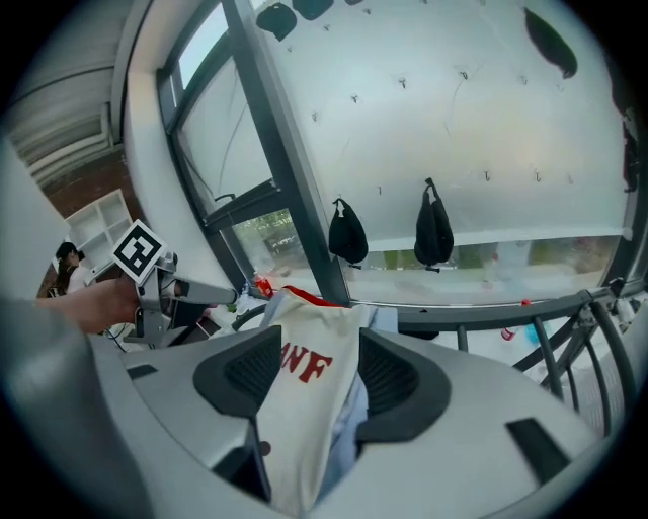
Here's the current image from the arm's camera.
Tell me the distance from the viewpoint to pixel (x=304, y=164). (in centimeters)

~50.8 cm

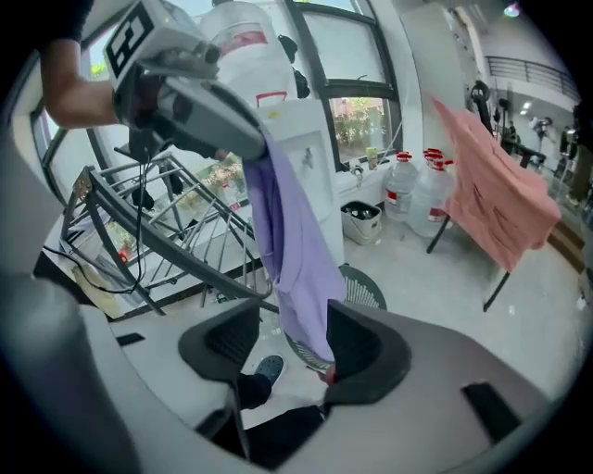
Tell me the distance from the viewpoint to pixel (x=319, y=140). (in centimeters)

~39.6 cm

